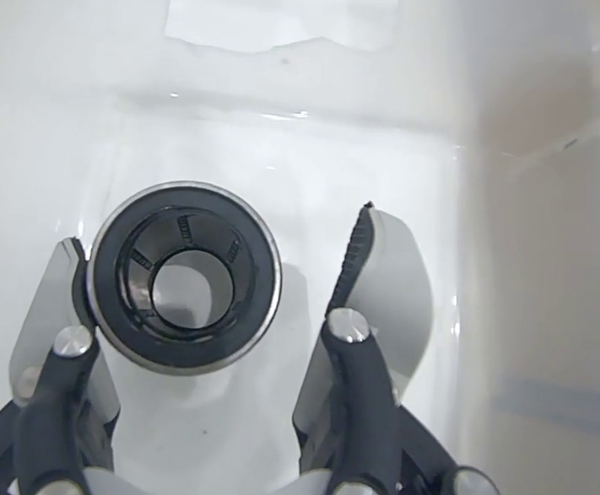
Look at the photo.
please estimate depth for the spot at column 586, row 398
The spot at column 586, row 398 sits about 5.3 inches away.
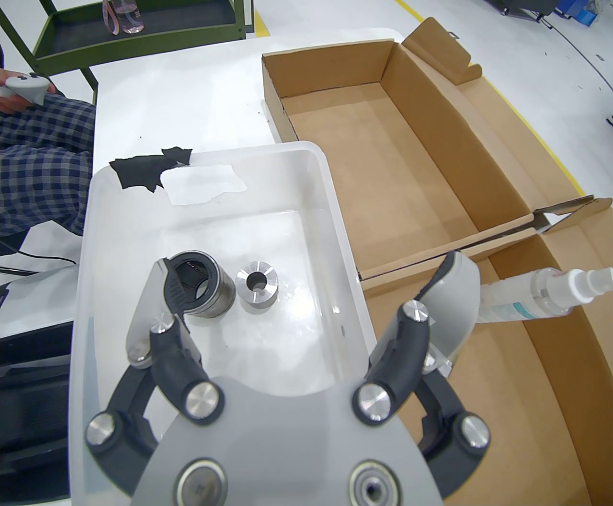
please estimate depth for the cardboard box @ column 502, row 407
The cardboard box @ column 502, row 407 sits about 8.4 inches away.
